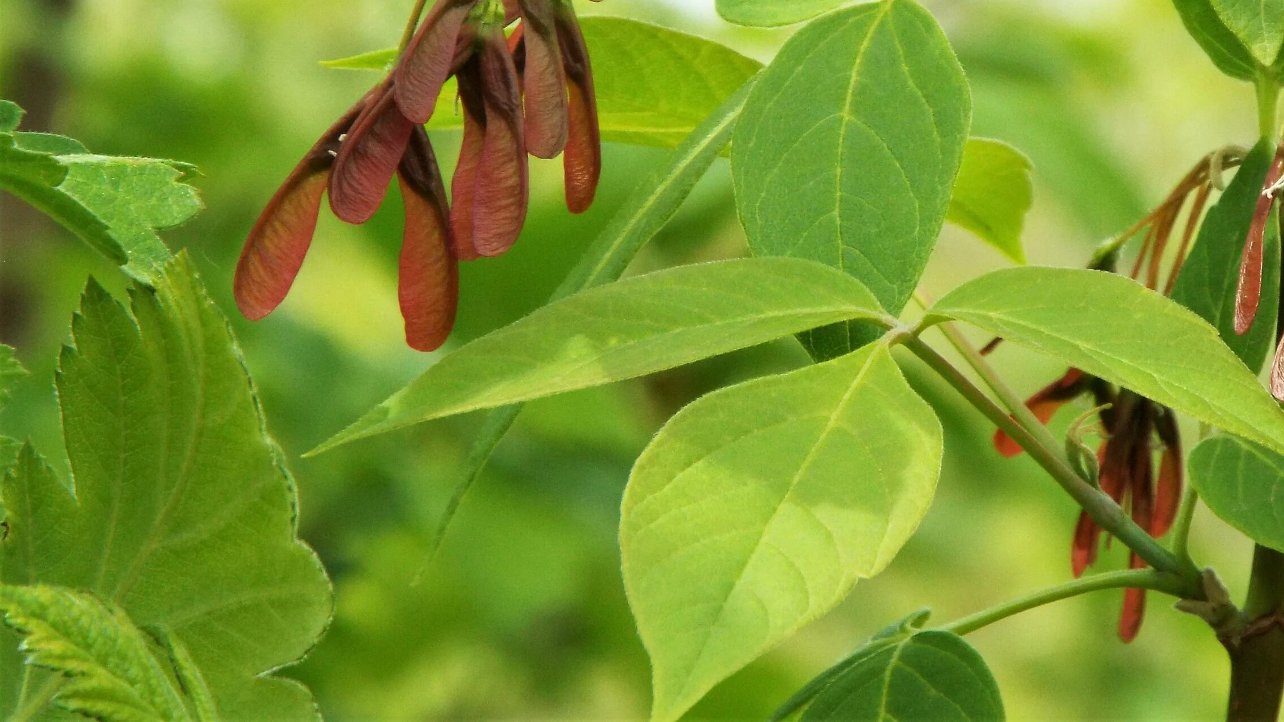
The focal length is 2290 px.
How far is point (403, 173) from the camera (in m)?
0.268
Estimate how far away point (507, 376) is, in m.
0.241
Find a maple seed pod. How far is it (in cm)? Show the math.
Location: (289, 224)
Edges: (243, 315), (367, 92)
Apparent size = sqrt((367 - 243)**2 + (315 - 92)**2) = 255 px
Real size ~ 3.0 cm
Depth = focal length * real size / apparent size = 2290 * 3.0 / 255 = 26.9 cm
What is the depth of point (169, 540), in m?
0.259
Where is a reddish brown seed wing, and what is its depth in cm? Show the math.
Location: (499, 156)
Edges: (498, 254), (501, 39)
Apparent size = sqrt((501 - 498)**2 + (254 - 39)**2) = 215 px
Real size ~ 2.5 cm
Depth = focal length * real size / apparent size = 2290 * 2.5 / 215 = 26.6 cm
